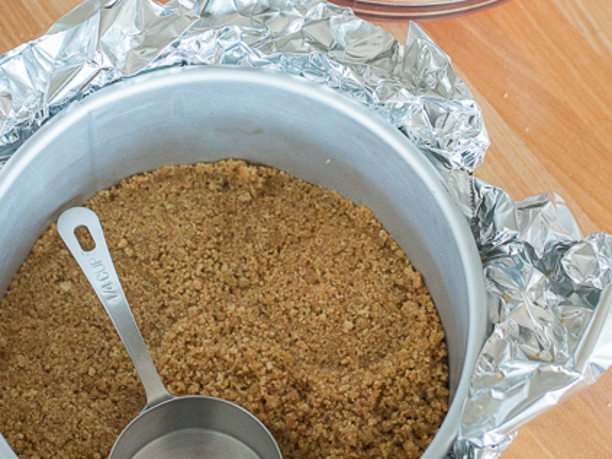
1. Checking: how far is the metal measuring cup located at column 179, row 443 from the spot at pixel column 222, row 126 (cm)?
13.2
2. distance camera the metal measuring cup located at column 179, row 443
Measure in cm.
65.8
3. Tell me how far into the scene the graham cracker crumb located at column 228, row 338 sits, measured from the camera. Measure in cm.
66.5
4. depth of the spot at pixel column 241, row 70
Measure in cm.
65.6
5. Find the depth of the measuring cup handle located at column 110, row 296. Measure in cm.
64.2
